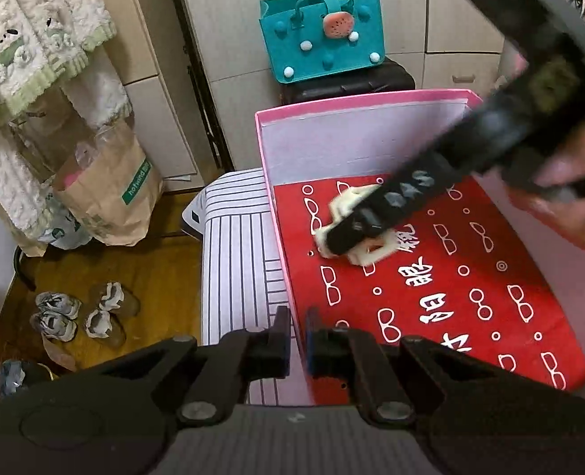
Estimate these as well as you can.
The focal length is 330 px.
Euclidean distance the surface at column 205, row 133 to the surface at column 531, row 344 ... 131.6 centimeters.
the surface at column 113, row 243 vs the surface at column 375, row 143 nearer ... The surface at column 375, row 143.
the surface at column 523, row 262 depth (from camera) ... 22.9 centimeters.
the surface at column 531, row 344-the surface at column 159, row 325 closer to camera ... The surface at column 531, row 344.
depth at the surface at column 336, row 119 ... 27.5 centimeters.
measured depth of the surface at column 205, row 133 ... 128.1 centimeters.
